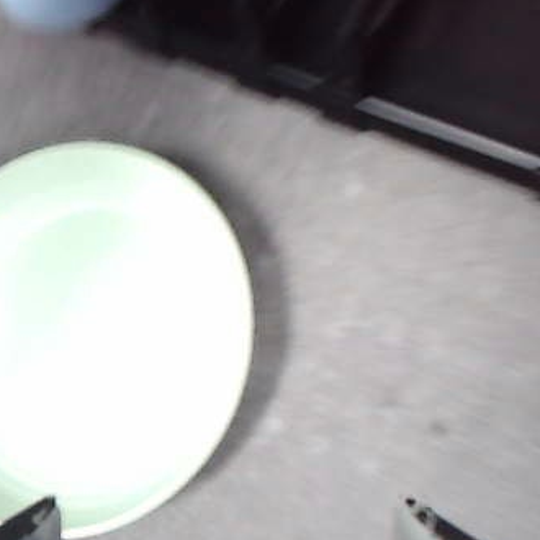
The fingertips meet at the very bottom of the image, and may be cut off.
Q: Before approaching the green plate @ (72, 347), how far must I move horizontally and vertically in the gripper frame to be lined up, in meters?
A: left: 0.088 m, down: 0.056 m
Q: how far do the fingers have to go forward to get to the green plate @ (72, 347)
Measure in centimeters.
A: about 25.5 cm
